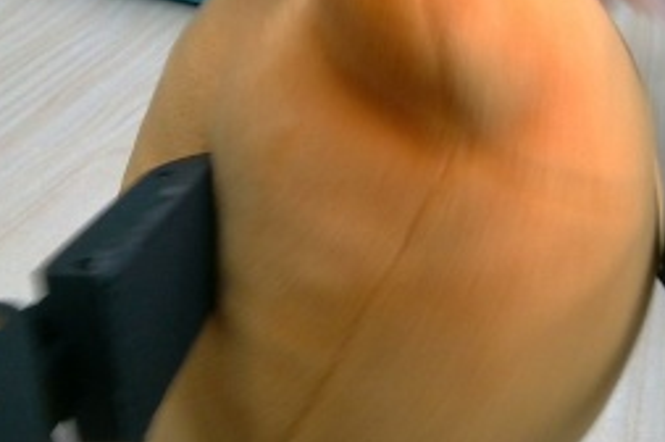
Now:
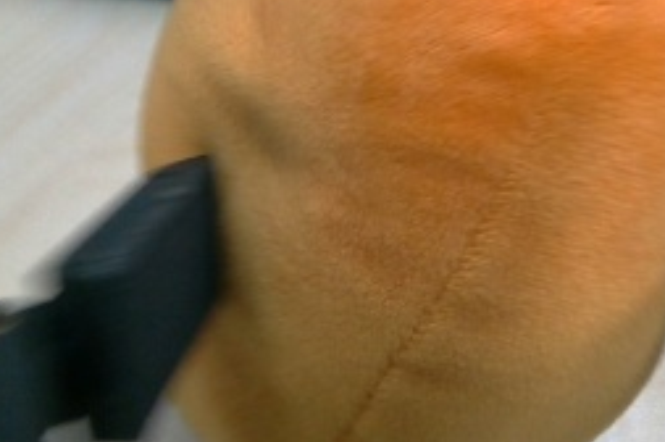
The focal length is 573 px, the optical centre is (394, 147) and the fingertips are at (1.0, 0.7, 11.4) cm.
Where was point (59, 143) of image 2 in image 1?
[84, 136]
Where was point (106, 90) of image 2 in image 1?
[128, 92]
